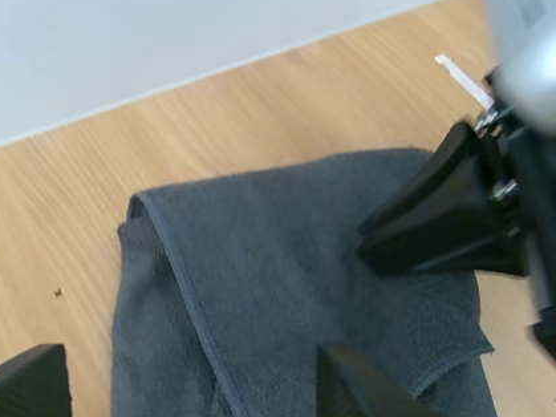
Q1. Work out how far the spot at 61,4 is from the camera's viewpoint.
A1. Somewhere near 27.8 cm.

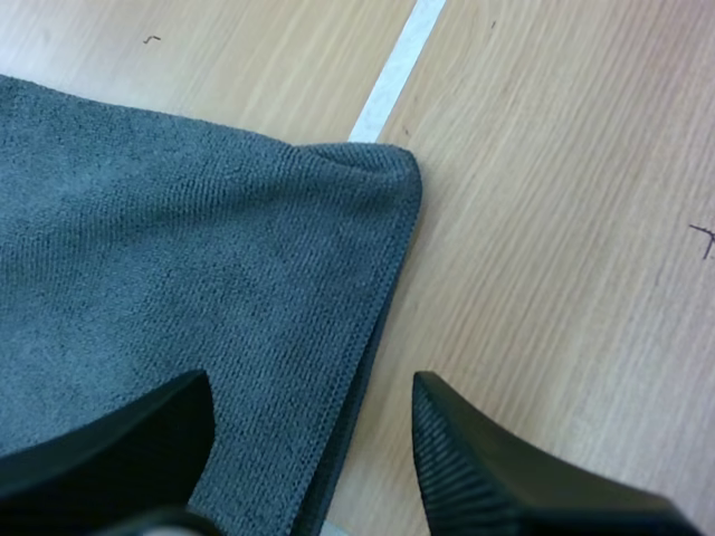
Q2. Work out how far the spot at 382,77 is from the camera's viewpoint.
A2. Somewhere near 18.3 cm.

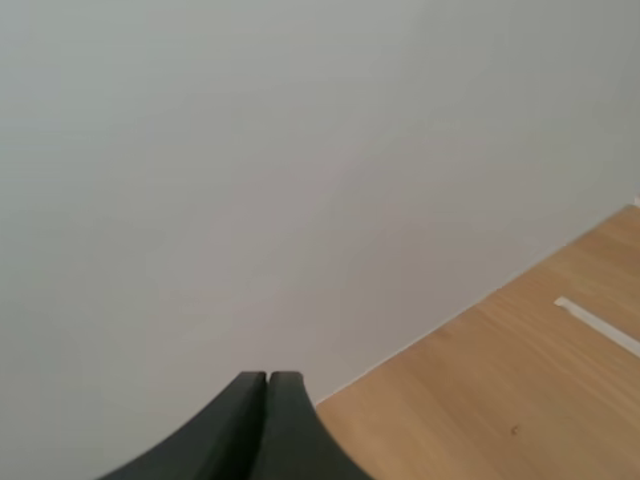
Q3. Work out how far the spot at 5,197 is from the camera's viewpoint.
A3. Somewhere near 34.9 cm.

